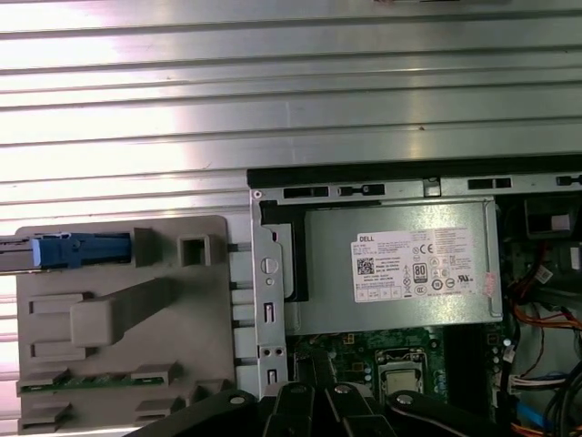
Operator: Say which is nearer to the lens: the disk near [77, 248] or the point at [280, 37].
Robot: the disk near [77, 248]
